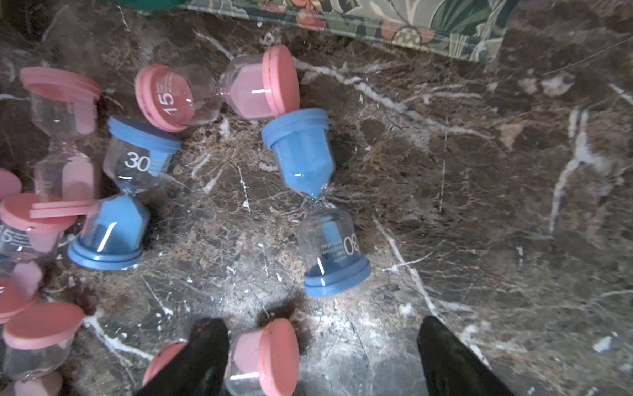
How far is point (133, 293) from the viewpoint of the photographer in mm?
216

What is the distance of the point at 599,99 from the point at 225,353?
0.770ft

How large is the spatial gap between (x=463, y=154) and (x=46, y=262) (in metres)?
0.373

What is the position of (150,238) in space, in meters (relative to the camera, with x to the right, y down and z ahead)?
(-0.142, 0.032, 0.210)

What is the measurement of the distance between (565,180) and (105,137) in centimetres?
34.9

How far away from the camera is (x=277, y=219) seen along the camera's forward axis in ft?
0.600

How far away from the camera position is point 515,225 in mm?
148

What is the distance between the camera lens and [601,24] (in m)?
0.134

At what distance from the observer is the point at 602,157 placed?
0.446ft

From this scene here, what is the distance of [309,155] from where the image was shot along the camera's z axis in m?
0.142

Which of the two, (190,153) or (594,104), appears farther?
(190,153)

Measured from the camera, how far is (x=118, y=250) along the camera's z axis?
7.17 inches

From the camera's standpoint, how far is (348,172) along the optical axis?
0.170 metres

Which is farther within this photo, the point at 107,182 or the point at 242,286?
the point at 107,182

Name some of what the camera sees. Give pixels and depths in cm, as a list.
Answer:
- pink hourglass (256, 82): 14.4 cm
- blue hourglass (304, 155): 14.2 cm
- table (500, 204): 14.9 cm

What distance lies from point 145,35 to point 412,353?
0.312 meters

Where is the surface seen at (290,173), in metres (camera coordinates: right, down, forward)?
(-0.016, -0.014, 0.148)

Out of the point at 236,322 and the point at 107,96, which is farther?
the point at 107,96
